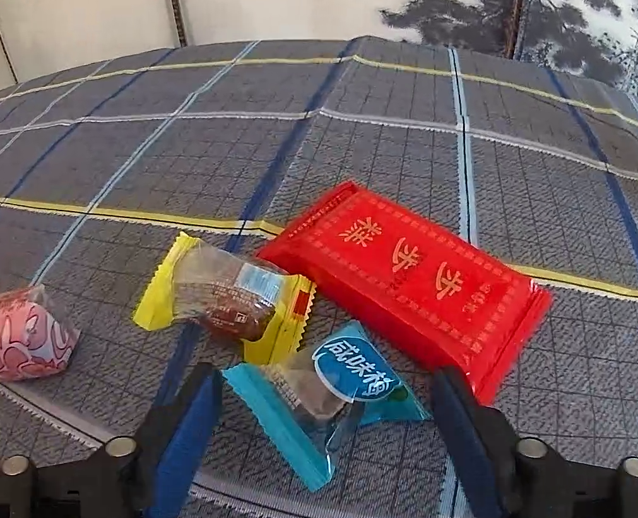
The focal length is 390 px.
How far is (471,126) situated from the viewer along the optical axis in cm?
23.2

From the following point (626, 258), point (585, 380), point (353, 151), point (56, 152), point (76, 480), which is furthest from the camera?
point (56, 152)

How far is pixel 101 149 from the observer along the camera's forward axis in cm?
24.8

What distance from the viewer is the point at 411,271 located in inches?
5.62

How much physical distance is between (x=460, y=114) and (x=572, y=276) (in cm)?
14.5

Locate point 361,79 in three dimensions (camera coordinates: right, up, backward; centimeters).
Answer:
(3.3, 14.2, -28.3)

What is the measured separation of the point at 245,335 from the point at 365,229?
6.4 cm

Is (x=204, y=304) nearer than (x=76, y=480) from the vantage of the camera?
No

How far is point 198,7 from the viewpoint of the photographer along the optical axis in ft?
1.598

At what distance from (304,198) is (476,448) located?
0.470ft

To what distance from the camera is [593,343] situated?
12.8 cm

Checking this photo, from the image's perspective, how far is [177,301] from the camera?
131 millimetres

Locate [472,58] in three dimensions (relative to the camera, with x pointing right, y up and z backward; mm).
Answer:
(149, 197, -323)

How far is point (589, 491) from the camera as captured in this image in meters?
0.055

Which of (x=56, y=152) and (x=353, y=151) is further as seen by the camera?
(x=56, y=152)

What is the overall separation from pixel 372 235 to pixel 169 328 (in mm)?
90

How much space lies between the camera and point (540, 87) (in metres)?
0.284

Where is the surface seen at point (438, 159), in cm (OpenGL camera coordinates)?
(6.8, 5.7, -20.9)

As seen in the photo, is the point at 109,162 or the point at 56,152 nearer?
the point at 109,162

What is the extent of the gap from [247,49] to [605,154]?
0.344 metres

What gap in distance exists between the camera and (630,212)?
176 millimetres

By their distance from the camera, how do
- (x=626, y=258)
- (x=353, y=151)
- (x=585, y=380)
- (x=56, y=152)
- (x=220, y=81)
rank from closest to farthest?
(x=585, y=380) → (x=626, y=258) → (x=353, y=151) → (x=56, y=152) → (x=220, y=81)

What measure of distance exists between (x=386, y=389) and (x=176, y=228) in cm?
13.1
